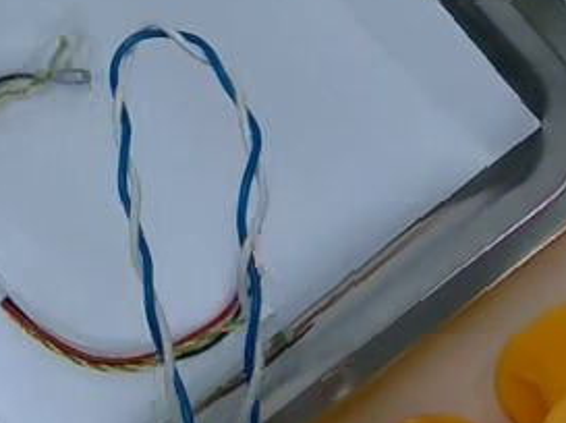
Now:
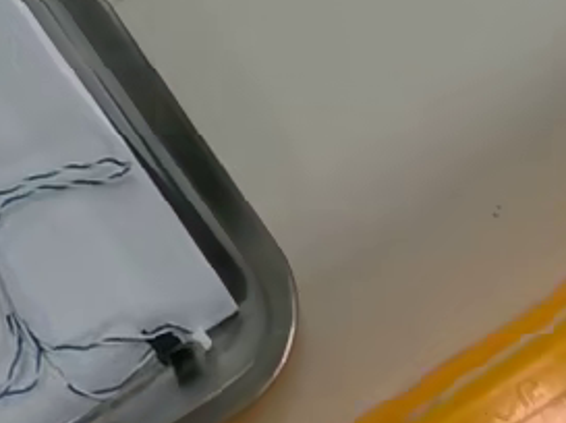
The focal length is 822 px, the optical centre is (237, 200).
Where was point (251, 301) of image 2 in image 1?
[557, 112]
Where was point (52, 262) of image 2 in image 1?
[322, 93]
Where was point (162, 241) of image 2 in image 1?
[443, 58]
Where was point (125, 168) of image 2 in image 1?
out of view
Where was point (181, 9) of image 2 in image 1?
out of view
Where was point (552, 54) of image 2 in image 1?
out of view
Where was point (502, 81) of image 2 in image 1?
out of view
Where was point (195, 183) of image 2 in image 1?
out of view
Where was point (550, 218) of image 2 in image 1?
out of view
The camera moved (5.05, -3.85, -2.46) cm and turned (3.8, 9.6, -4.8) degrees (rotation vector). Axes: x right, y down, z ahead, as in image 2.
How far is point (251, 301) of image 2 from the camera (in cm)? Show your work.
In image 1: (557, 112)
Lens distortion: small
Without the rotation = (557, 112) rotated by (-3.8, -9.6, 4.8) degrees = (410, 190)
Disparity in x = 410 - 251 = 159 px
Pixels from centre = 410 - 237 = 173 px
Depth = (focal length * move right - pixels from centre * move ahead) / disparity = (822 * 5.05 - 173 * (-2.46)) / 159 = (4151.1 - (-425.58)) / 159 = 4576.68 / 159 = 28.8 cm
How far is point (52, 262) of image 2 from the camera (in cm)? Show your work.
In image 1: (322, 93)
Lens distortion: small
Without the rotation = (322, 93) rotated by (-3.8, -9.6, 4.8) degrees = (190, 150)
Disparity in x = 190 - 52 = 138 px
Pixels from centre = 190 - 237 = -47 px
Depth = (focal length * move right - pixels from centre * move ahead) / disparity = (822 * 5.05 - (-47) * (-2.46)) / 138 = (4151.1 - 115.62) / 138 = 4035.48 / 138 = 29.2 cm
